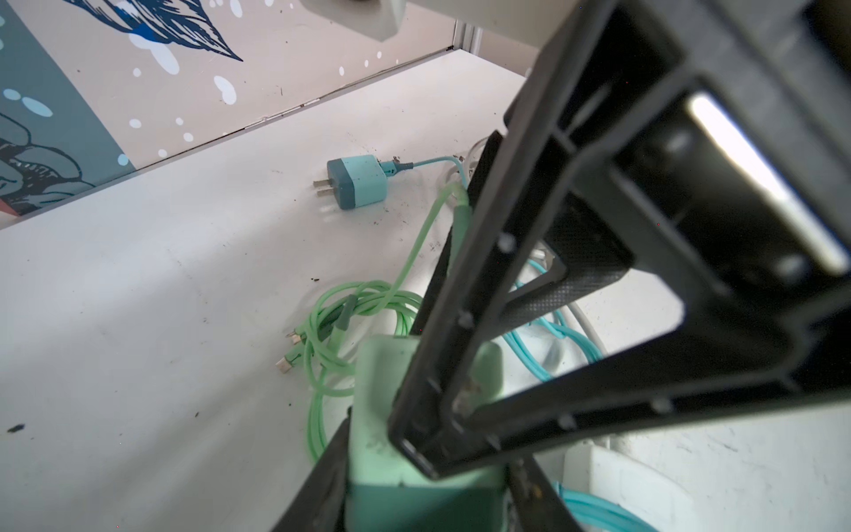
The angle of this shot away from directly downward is 38 deg.
